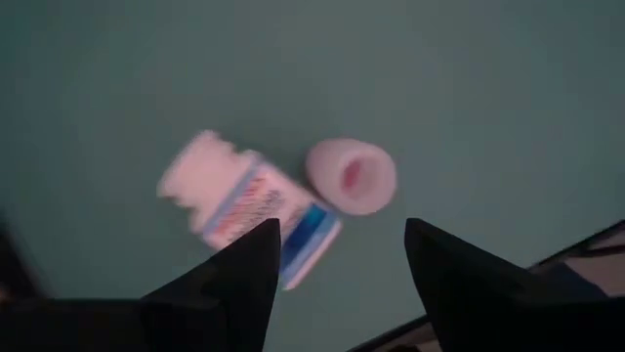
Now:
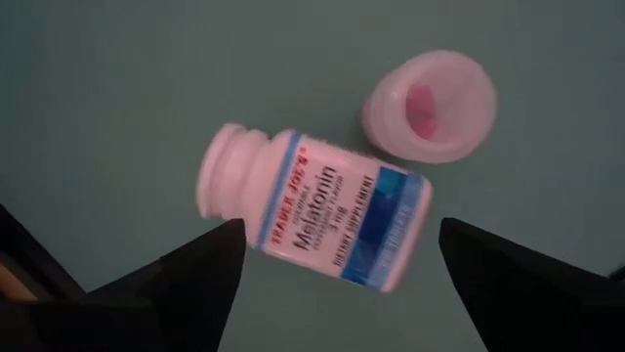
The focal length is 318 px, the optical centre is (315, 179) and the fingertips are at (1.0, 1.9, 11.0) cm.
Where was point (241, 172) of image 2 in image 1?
[210, 172]
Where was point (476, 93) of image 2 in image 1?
[386, 181]
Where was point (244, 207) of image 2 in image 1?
[202, 200]
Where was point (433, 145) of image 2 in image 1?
[350, 200]
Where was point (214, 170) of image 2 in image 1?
[187, 164]
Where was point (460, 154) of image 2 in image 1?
[365, 212]
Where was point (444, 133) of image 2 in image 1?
[360, 196]
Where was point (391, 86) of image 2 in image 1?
[337, 157]
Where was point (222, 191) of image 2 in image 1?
[189, 182]
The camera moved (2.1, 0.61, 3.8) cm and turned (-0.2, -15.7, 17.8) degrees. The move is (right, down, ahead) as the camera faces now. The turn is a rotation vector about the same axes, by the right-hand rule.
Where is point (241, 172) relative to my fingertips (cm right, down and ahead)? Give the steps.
Same point in image 1: (210, 172)
Lens distortion: small
Without the rotation = (210, 172) rotated by (0.2, 15.7, -17.8) degrees = (302, 189)
Parallax in x = 302 - 241 = 61 px
Pixels from centre = 302 - 315 = -13 px
Depth = (focal length × move right - pixels from centre × move ahead) / parallax = (318 × 2.1 - (-13) × 3.8) / 61 = (667.8 - (-49.4)) / 61 = 717.2 / 61 = 11.8 cm
Right of the camera = (x - centre x) × depth / focal length = (241 - 315) × 11.8 / 318 = -2.7 cm
Down from the camera = (y - centre y) × depth / focal length = (172 - 179) × 11.8 / 318 = -0.3 cm
Offset = (right, down, depth) - fingertips = (-2.7, -0.3, 11.8) - (1.0, 1.9, 11.0) = (-3.7, -2.2, 0.8) cm
Between the fingers? no
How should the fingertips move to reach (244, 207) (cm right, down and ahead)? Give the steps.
Same point in image 1: (202, 200)
Lens distortion: small
Without the rotation = (202, 200) rotated by (0.2, 15.7, -17.8) degrees = (303, 217)
Parallax in x = 303 - 244 = 59 px
Pixels from centre = 303 - 315 = -12 px
Depth = (focal length × move right - pixels from centre × move ahead) / parallax = (318 × 2.1 - (-12) × 3.8) / 59 = (667.8 - (-45.6)) / 59 = 713.4 / 59 = 12.1 cm
Right of the camera = (x - centre x) × depth / focal length = (244 - 315) × 12.1 / 318 = -2.7 cm
Down from the camera = (y - centre y) × depth / focal length = (207 - 179) × 12.1 / 318 = 1.1 cm
Offset = (right, down, depth) - fingertips = (-2.7, 1.1, 12.1) - (1.0, 1.9, 11.0) = (-3.7, -0.8, 1.1) cm
Between the fingers? maybe
